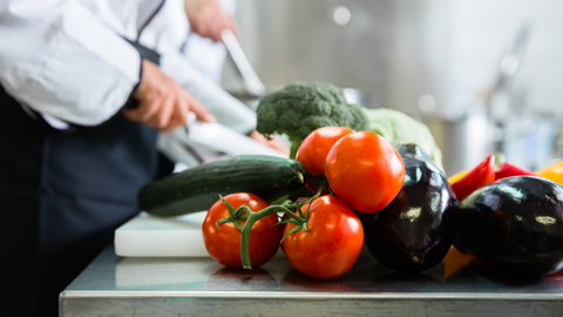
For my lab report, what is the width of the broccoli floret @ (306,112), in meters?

Approximately 0.126m

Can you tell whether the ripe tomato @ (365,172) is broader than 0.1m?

No

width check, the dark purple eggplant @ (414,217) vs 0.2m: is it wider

No

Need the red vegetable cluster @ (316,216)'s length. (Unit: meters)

Approximately 0.179m

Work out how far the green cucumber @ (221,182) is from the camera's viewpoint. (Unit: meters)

Approximately 0.605m

